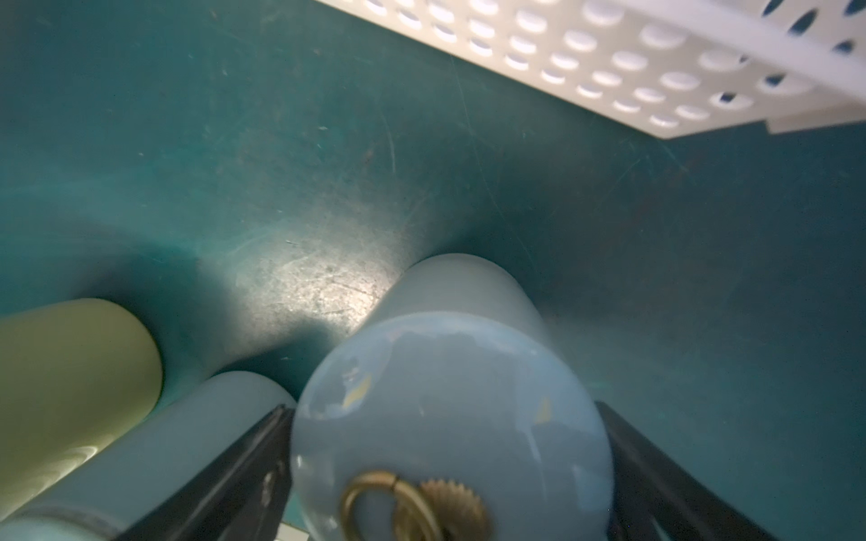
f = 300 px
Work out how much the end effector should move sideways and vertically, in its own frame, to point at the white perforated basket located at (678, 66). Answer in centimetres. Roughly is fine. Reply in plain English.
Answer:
The alignment correction needed for the white perforated basket located at (678, 66) in the gripper frame is 7 cm right and 10 cm up.
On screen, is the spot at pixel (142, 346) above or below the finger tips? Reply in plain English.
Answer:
The spot at pixel (142, 346) appears above the finger tips in the image.
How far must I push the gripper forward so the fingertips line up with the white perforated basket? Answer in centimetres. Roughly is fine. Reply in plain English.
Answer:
The approach-axis offset between the TCP and the white perforated basket is 4 cm.
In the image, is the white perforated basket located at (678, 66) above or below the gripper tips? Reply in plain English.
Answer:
The white perforated basket located at (678, 66) appears above the gripper tips in the image.
